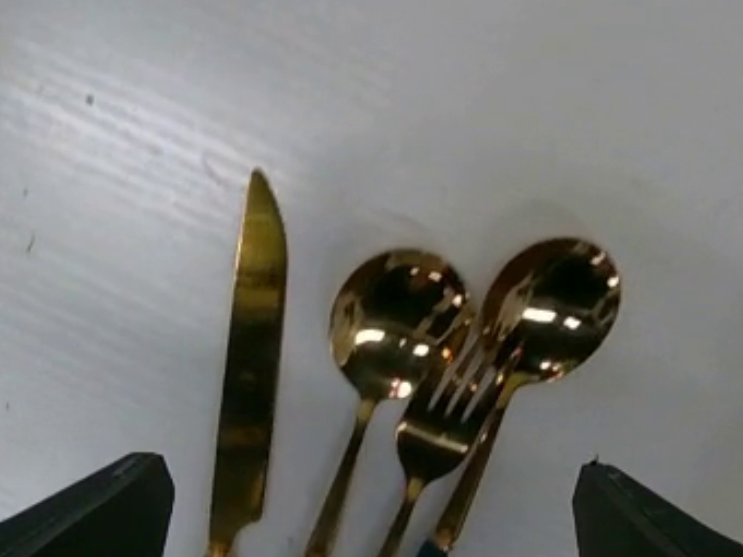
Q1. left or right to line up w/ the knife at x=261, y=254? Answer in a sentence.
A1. The knife at x=261, y=254 lies to the gripper's left.

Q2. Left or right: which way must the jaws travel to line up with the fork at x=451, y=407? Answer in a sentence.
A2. Relative to my fingers, the fork at x=451, y=407 is on my right.

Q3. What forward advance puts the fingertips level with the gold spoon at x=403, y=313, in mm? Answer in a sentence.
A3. The remaining forward travel before the fingers are even with the gold spoon at x=403, y=313 is 83 millimetres.

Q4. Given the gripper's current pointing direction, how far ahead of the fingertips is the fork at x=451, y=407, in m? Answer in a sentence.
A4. Depth-wise, along the approach, the fork at x=451, y=407 lies in front of the fingers by 0.073 metres.

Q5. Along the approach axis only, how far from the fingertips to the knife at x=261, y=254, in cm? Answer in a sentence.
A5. For the fingertips to be even with the knife at x=261, y=254, the arm must advance 10.3 centimetres.

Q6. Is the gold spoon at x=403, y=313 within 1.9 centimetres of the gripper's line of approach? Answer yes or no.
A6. No.

